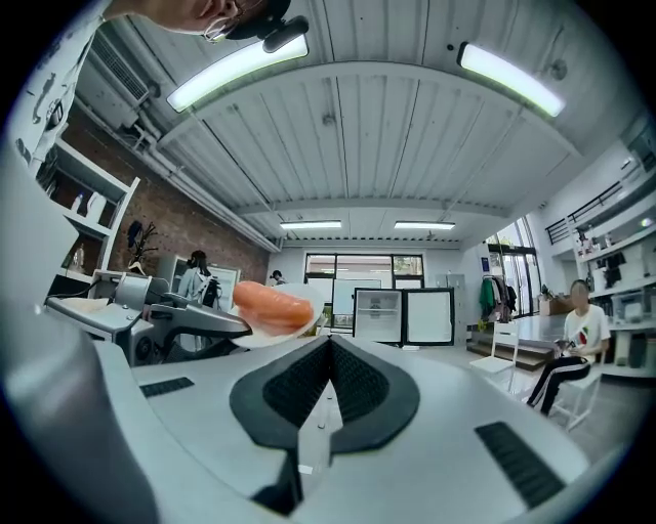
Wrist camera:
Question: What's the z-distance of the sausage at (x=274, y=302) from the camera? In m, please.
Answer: 0.17m

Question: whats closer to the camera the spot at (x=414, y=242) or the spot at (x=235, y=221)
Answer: The spot at (x=235, y=221)

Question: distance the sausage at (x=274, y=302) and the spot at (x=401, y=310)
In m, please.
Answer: 1.22m

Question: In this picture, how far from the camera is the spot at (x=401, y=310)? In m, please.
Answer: 1.14m

